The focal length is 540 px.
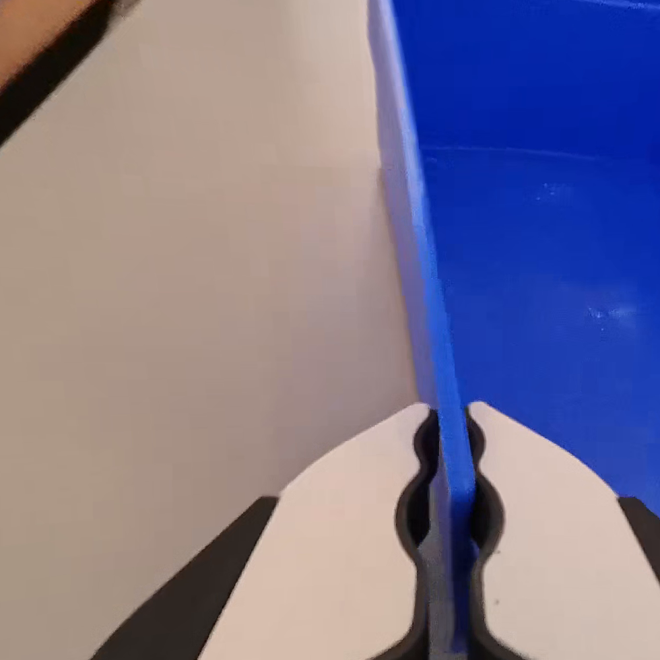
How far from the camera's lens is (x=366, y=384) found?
0.758ft

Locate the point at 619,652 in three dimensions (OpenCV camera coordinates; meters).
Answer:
(0.035, 0.040, 0.055)

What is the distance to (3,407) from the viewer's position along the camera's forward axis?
0.764 ft

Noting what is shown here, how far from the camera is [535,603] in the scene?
6.4 centimetres

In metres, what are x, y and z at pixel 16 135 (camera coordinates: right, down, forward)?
(-0.154, -0.092, 0.357)

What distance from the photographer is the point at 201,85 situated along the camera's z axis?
0.396 meters

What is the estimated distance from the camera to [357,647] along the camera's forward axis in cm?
6.3

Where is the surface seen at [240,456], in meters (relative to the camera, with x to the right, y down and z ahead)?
(-0.032, 0.049, 0.210)

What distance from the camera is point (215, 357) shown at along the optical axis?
24.5 centimetres

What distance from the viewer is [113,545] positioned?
0.190 metres

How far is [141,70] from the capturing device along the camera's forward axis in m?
0.407

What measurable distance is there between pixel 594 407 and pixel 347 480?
160mm

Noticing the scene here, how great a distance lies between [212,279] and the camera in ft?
0.910
